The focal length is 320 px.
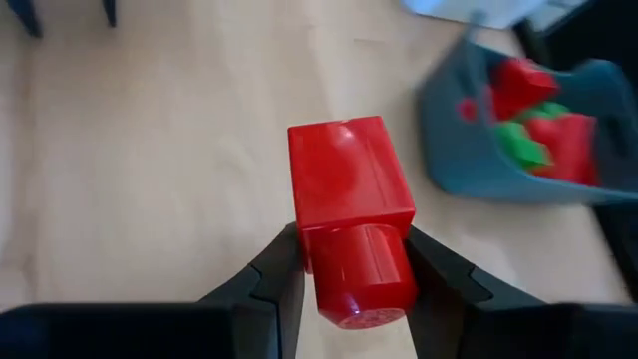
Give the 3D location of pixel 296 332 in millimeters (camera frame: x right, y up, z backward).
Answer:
(-6, -38, -81)

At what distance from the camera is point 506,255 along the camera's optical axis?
291 millimetres

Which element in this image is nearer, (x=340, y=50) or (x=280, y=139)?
(x=280, y=139)

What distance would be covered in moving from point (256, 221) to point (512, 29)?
41.9cm

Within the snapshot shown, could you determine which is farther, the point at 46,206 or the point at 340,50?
the point at 340,50

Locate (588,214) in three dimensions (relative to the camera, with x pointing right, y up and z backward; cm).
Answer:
(30.0, -3.8, -36.0)

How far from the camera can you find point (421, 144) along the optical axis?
0.290 meters

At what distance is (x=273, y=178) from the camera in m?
0.224

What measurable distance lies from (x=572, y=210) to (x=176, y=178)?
0.394 meters

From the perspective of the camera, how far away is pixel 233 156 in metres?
0.217

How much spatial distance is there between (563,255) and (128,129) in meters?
0.395

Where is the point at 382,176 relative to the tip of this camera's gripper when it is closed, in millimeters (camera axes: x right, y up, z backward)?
(7, 20, 18)

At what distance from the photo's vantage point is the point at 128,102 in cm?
20.0

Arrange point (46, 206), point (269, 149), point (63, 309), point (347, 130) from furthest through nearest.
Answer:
point (269, 149) > point (46, 206) > point (347, 130) > point (63, 309)

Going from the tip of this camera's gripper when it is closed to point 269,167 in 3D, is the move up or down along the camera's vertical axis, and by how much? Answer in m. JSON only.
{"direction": "up", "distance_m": 0.028}

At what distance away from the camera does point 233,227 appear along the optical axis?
0.202m

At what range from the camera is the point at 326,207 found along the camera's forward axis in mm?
86

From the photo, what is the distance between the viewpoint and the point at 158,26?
0.733 feet

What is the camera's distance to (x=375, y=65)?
299 mm

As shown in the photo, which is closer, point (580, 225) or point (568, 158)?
point (568, 158)

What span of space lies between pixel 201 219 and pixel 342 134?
12.9cm

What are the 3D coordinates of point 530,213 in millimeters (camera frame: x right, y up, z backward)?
(209, -33, -321)

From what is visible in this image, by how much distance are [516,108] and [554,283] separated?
0.169 meters

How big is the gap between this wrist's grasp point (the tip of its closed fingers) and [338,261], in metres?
0.029

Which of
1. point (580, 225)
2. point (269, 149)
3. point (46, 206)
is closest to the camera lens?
point (46, 206)

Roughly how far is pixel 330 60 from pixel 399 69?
2.92 inches

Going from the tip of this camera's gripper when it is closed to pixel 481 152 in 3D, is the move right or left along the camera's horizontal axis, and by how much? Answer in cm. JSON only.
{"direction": "right", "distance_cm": 10.0}
